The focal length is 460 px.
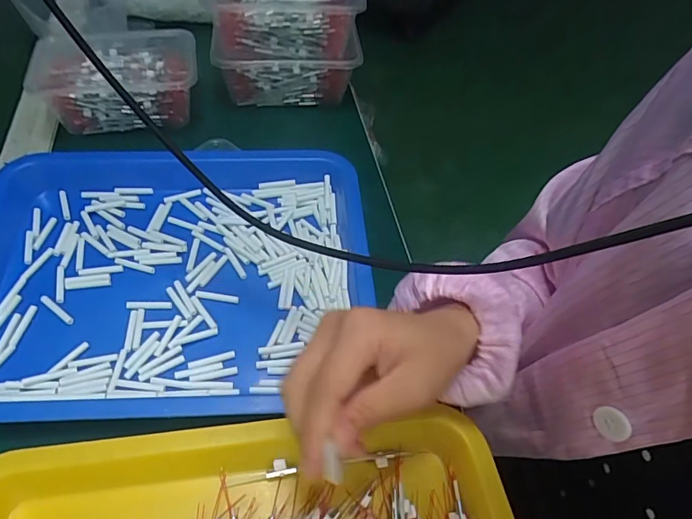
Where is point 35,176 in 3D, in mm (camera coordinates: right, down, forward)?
(-293, -77, 424)

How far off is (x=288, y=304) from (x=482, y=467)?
18.9 cm

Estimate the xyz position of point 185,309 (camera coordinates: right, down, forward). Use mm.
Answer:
(-133, 42, 369)

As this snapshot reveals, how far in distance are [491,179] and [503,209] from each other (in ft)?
0.385

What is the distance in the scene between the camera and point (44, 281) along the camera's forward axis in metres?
0.371

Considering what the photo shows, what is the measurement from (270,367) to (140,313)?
11.8cm

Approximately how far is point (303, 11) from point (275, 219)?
221 millimetres

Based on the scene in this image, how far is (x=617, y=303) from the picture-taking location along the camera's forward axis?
0.262 metres

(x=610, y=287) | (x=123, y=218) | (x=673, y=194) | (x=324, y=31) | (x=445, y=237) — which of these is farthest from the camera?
(x=445, y=237)

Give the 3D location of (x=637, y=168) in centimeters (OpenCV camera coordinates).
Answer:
(15.7, -4.8, 27.3)

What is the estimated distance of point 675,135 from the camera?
25.3 centimetres

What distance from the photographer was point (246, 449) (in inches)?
11.34

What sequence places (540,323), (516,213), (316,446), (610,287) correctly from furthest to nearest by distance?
(516,213) > (540,323) > (610,287) > (316,446)

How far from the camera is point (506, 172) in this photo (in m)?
1.793

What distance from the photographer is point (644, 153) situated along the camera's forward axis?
0.269 metres

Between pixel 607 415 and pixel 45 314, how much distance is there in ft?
1.317

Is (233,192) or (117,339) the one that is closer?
(117,339)

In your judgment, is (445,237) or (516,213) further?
(516,213)

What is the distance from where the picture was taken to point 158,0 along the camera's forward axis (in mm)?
640

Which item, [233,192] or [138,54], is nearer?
[233,192]

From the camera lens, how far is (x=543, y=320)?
311mm

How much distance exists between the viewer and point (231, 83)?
23.29 inches

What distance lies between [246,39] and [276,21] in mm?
38
